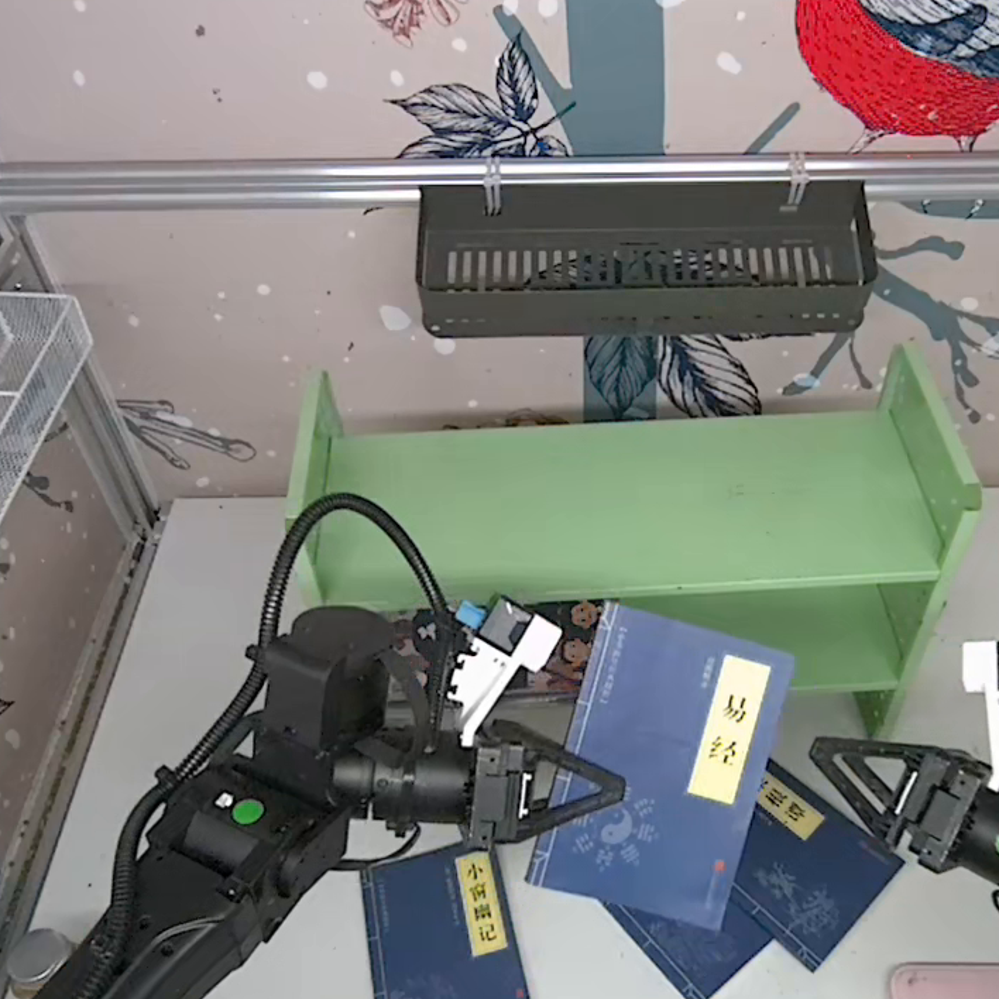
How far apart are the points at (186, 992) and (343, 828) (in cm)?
11.4
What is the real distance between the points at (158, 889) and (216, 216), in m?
0.721
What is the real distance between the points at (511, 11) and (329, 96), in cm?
17.7
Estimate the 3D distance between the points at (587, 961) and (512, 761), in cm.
36.3
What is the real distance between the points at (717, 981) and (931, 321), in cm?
70.5
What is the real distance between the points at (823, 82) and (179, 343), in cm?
70.1
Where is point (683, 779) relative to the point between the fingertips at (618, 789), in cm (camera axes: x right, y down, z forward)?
4.1, -0.7, -0.2
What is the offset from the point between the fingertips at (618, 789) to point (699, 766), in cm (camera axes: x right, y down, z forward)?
5.1, -1.4, 0.2
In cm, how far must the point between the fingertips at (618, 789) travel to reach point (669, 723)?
5.5
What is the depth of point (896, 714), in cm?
95.0
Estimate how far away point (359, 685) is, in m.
0.563
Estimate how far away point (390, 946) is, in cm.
88.3
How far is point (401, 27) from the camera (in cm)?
87.4
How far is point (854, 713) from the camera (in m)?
1.031
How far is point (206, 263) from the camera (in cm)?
102.9
